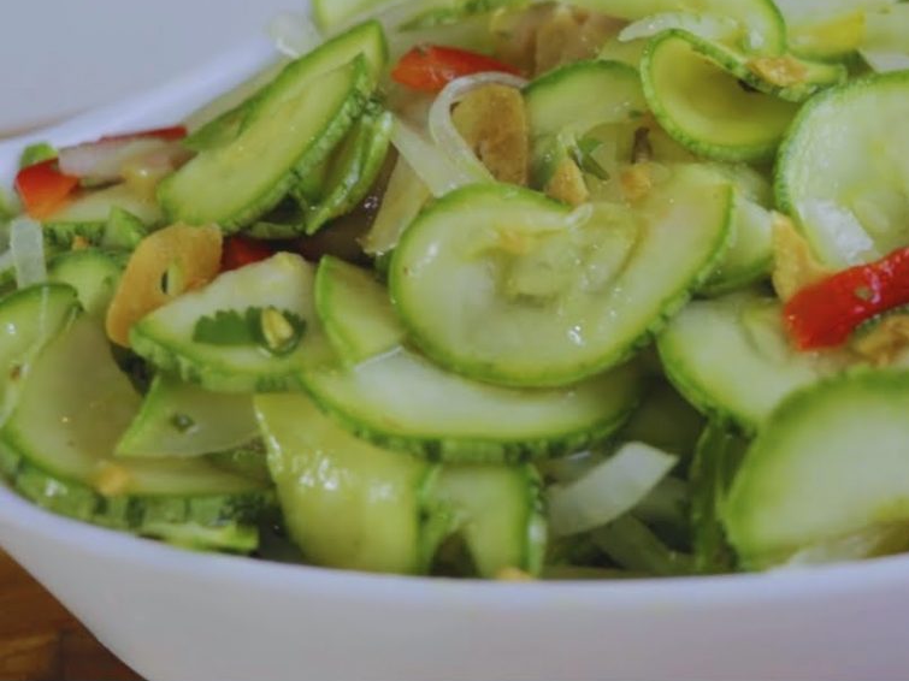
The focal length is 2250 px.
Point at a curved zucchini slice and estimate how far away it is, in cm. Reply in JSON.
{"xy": [555, 276], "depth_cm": 31.4}
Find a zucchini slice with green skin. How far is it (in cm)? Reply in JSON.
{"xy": [468, 410], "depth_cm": 29.9}
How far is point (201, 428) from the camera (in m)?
0.310
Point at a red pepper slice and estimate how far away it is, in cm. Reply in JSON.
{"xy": [884, 285], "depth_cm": 31.0}
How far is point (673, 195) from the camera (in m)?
0.321
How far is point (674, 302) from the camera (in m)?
0.304
